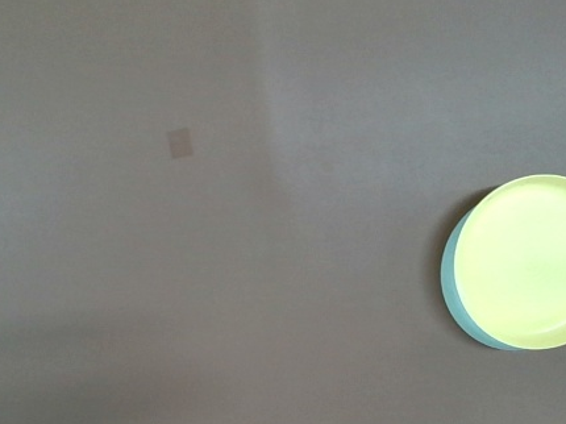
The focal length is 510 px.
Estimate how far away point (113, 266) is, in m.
0.57
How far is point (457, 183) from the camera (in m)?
0.56
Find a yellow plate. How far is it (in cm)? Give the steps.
Position in the image: (540, 256)
Endpoints: (540, 175), (540, 348)
Apparent size = 348 − 175 = 173 px
True size ≈ 18.7 cm
Depth = focal length × true size ÷ apparent size = 510 × 18.7 ÷ 173 = 55.1 cm
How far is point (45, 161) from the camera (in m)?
0.56
